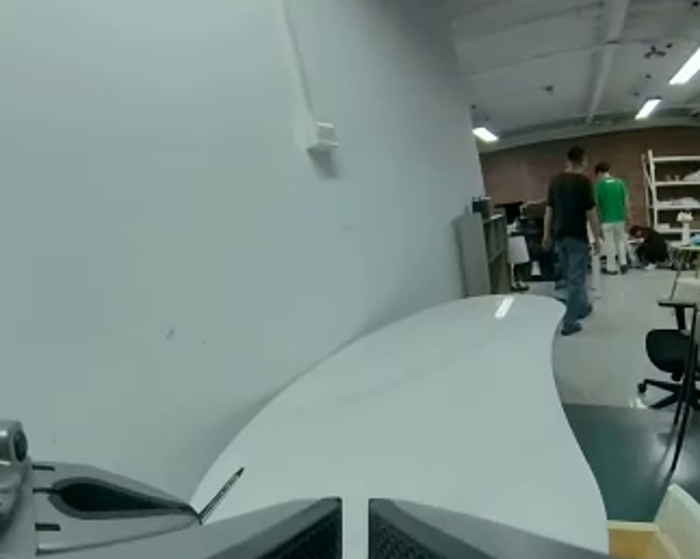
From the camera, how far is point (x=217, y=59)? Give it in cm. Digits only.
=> 64
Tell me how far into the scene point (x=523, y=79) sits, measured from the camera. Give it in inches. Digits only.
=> 138
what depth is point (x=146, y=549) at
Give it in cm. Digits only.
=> 6
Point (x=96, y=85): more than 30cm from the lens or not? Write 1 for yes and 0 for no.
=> 1
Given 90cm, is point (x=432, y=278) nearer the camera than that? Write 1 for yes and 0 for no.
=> 0
